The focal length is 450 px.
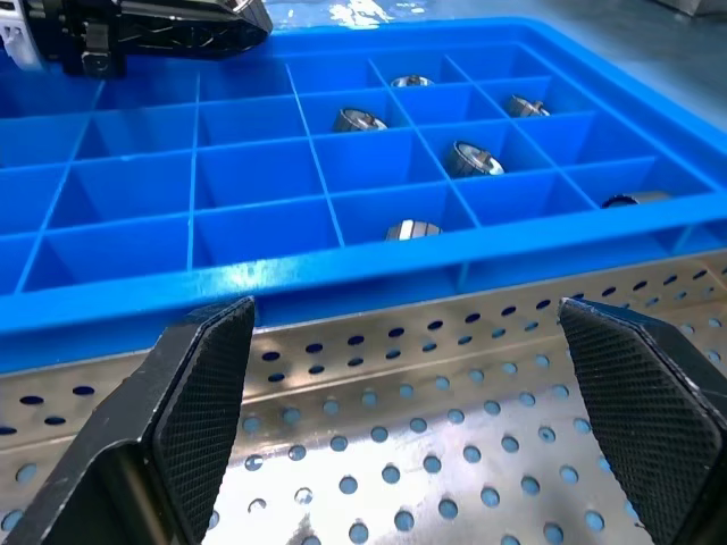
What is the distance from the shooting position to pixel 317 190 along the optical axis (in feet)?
0.681

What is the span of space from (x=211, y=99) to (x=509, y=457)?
25.2 centimetres

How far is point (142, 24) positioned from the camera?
0.211 m

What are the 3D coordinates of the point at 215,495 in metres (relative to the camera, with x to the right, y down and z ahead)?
(-0.024, 0.038, 0.075)

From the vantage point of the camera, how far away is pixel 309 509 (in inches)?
5.43

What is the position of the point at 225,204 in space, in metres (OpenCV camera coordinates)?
(-0.063, -0.032, 0.212)

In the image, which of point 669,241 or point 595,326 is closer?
point 595,326

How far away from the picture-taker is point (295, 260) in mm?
130

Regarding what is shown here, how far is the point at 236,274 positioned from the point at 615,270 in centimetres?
13.2

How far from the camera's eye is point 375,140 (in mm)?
221

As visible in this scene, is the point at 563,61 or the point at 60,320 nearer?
the point at 60,320

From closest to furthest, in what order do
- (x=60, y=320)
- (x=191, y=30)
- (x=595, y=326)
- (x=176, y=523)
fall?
(x=176, y=523)
(x=595, y=326)
(x=60, y=320)
(x=191, y=30)

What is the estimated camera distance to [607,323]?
0.278ft

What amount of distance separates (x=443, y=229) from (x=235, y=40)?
152 mm

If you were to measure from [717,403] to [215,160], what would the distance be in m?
0.198

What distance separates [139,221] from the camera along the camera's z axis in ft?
0.547

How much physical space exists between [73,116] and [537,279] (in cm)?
23.4

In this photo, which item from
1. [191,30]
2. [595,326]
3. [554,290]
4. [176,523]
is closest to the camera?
[176,523]

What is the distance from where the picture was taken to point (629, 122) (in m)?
0.234

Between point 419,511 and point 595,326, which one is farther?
point 419,511

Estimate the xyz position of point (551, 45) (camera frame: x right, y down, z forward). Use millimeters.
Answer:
(126, -148, 288)

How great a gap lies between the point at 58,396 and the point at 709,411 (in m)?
0.159

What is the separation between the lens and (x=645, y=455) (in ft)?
0.239
